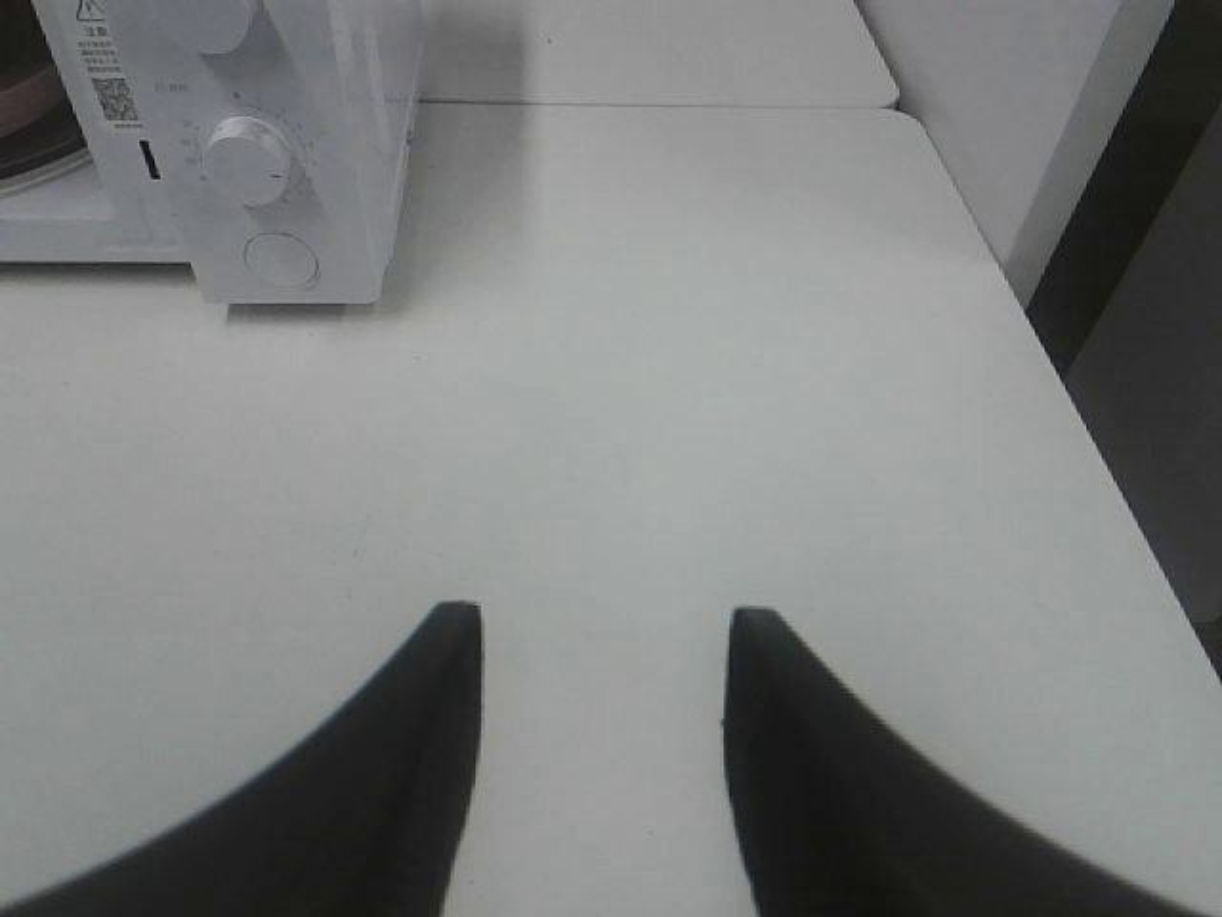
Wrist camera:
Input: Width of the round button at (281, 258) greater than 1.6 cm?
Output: Yes
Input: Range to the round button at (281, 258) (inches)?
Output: Around 19.3 in.
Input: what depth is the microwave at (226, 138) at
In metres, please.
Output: Approximately 0.425 m.
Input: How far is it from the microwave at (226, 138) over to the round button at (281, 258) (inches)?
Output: About 3.1 in apart.
